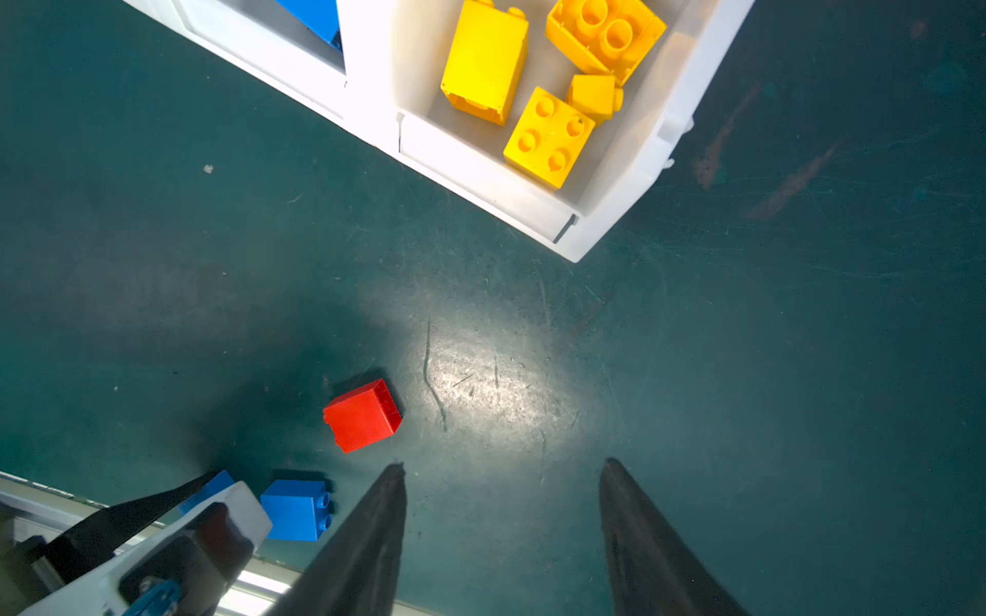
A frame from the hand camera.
Since the red lego near (362, 416) won't move, the yellow container near (639, 176) must go to the left in the image to meet it.
Sliding the red lego near (362, 416) over to the yellow container near (639, 176) would move it in the image in this vertical direction: up.
Pushing the red lego near (362, 416) to the yellow container near (639, 176) moves it, in depth from the camera, closer
